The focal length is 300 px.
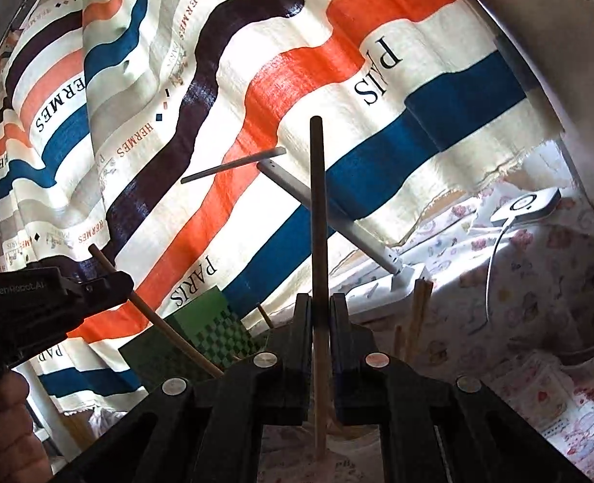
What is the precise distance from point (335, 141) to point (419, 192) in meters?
0.121

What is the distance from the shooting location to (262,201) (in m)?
0.447

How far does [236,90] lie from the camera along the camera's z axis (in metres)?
0.344

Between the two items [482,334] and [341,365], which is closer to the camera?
[341,365]

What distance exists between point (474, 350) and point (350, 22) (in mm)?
405

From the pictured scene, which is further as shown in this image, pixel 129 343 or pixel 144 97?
pixel 144 97

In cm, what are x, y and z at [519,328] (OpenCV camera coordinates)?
(26.9, 11.2, 27.8)

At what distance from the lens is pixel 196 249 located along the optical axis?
1.766 feet

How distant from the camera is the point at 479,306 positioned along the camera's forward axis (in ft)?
0.947

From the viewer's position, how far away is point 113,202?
0.430 m

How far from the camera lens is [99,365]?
50.4cm

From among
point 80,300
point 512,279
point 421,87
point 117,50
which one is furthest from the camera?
point 117,50

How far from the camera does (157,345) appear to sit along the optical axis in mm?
383

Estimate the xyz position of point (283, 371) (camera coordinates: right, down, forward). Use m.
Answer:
(-0.004, 0.037, 0.078)

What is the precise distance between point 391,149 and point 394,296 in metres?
0.171

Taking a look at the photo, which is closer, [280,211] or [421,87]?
[421,87]

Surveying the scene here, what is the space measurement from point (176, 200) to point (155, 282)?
0.152 meters

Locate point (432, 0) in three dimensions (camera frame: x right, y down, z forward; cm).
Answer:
(15.0, -27.6, 23.1)

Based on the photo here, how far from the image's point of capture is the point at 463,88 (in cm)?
23.1

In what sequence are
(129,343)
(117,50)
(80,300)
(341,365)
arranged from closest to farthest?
(341,365) < (80,300) < (129,343) < (117,50)

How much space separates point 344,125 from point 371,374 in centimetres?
27.4

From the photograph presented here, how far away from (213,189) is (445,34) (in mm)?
421

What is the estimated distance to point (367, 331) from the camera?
9.9 centimetres
